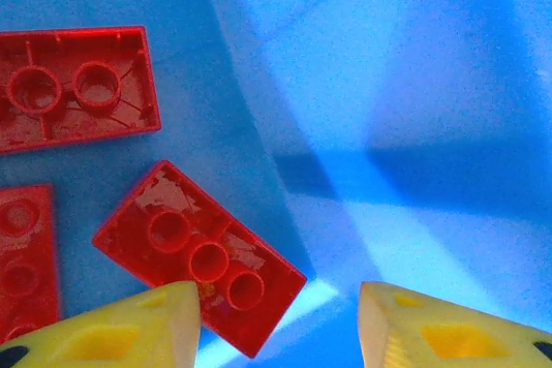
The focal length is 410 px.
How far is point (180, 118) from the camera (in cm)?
14.7
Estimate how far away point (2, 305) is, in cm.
10.8
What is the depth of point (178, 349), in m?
0.075
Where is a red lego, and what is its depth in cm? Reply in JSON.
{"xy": [170, 234], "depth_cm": 12.3}
